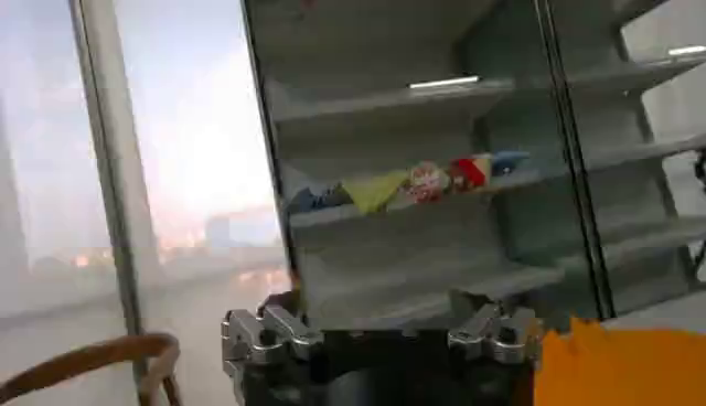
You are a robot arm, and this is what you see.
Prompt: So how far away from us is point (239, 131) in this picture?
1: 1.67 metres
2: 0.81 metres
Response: 1

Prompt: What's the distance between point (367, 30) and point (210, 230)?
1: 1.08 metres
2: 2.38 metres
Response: 1

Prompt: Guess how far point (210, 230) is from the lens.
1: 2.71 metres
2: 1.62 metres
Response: 2

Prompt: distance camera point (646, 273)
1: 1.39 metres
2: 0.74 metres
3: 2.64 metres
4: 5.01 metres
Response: 1

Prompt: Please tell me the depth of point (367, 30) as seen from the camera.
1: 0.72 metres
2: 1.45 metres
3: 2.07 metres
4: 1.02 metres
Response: 2

